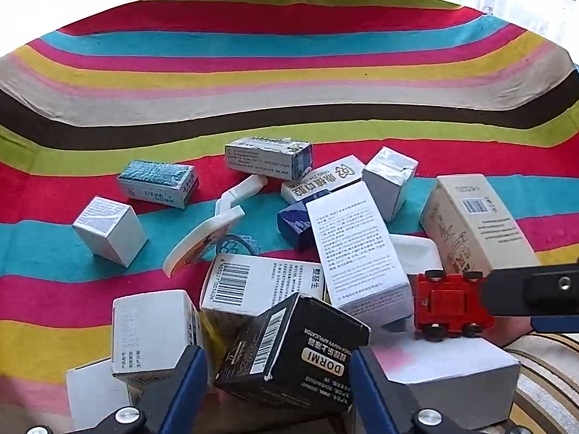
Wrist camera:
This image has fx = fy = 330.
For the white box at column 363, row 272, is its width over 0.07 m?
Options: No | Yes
No
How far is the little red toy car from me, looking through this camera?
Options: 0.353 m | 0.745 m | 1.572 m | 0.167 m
0.167 m
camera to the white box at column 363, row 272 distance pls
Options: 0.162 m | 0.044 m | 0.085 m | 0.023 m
0.162 m
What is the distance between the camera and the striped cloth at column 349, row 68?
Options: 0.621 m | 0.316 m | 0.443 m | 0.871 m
0.443 m
